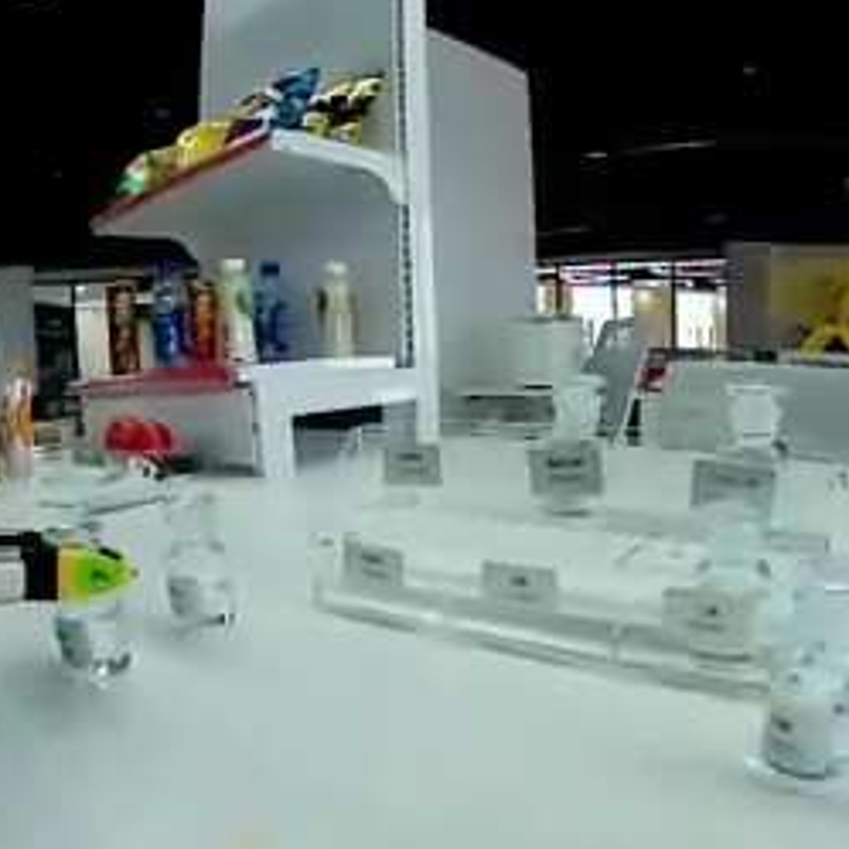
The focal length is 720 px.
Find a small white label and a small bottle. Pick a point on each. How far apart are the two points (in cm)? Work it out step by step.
Small white label: at (509, 584), depth ≈ 42.0 cm
Small bottle: at (199, 574), depth ≈ 45.2 cm
Offset in the image plane ≈ 19.9 cm
Depth offset = 45.2 - 42.0 = 3.2 cm
Distance = √(offset in the image plane² + depth offset²) = √(19.9² + 3.2²) = 20.2 cm
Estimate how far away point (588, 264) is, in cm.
536.3
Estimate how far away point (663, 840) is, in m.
0.24
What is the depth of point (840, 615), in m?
0.25
